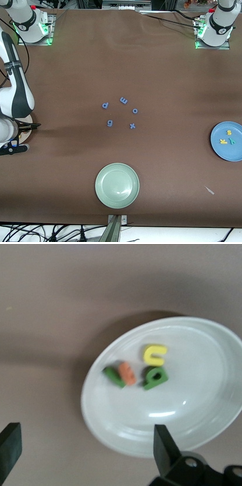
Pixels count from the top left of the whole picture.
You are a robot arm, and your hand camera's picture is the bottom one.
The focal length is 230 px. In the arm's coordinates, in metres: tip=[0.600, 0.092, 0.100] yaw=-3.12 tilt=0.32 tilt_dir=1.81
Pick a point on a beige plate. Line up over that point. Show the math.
Beige plate: at (208, 398)
Spot straight below the gripper: (87, 372)
Gap right in the image ≈ 0.152 m
Gap up in the image ≈ -0.059 m
Image right, in the arm's axes = (cos(yaw), sin(yaw)) = (cos(-3.12), sin(-3.12)) = (-1.000, -0.022)
Image up, in the arm's axes = (-sin(yaw), cos(yaw)) = (0.022, -1.000)
Move = gap right × image right + gap up × image up = 0.152 × (-1.000, -0.022) + (-0.059) × (0.022, -1.000) = (-0.153, 0.056) m
Goal = tip + move = (0.600, 0.092) + (-0.153, 0.056) = (0.447, 0.148) m
Distance to move = √((-0.153)² + 0.056²) = 0.163 m
Lined up already (within 0.02 m)? 0.163 ≥ 0.02, so no
